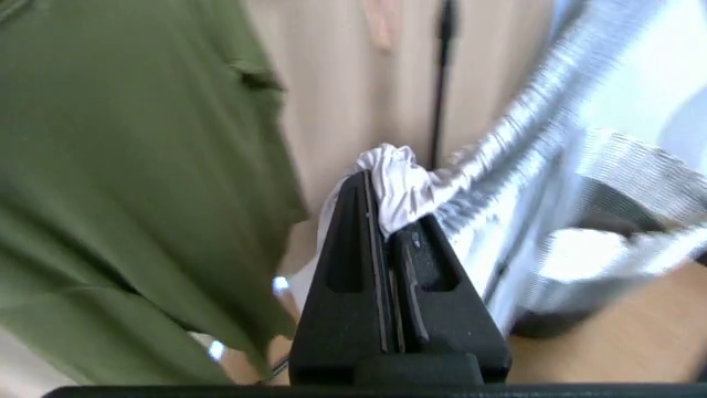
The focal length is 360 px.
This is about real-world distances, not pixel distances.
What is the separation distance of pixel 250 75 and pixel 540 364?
37.81 inches

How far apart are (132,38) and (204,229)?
0.624 feet

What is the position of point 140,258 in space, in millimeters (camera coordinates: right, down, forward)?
(-174, 49, 295)

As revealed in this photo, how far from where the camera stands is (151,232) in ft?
1.016

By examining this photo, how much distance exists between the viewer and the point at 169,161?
0.326m

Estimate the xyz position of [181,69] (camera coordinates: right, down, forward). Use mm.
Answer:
(-159, -123, 337)

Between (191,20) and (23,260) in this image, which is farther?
(191,20)

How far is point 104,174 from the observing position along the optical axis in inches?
10.15

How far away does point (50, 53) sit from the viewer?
0.701 feet

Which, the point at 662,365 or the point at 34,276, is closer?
the point at 34,276

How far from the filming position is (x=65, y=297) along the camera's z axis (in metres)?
0.231

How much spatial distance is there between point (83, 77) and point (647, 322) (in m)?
1.229

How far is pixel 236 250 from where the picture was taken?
0.448m

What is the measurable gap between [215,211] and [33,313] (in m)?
0.199

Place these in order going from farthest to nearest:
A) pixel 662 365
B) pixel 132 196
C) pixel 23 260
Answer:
pixel 662 365, pixel 132 196, pixel 23 260

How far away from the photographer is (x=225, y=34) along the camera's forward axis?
0.400 m

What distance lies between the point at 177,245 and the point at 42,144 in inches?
6.06

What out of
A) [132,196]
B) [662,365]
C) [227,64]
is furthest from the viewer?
[662,365]

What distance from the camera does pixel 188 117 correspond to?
34.9cm

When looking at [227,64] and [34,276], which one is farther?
[227,64]

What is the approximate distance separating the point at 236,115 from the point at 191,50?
10.3 cm

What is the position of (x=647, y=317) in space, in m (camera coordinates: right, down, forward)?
(0.768, 0.307, 0.924)

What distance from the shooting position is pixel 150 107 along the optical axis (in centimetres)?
30.0
